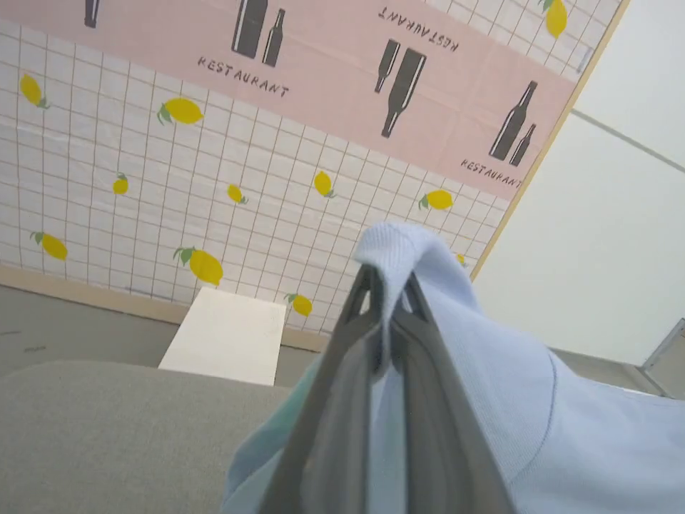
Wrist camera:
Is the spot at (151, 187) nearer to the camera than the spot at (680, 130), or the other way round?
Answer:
the spot at (151, 187)
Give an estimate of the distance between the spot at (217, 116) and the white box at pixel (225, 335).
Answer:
0.444 m
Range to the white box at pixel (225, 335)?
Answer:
0.768 m
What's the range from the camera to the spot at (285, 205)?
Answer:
0.780 m
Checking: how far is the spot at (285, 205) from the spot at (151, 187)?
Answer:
0.272 m
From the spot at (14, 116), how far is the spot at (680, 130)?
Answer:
1.581 m
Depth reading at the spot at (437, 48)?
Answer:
0.638 m
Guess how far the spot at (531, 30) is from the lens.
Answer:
0.627 m
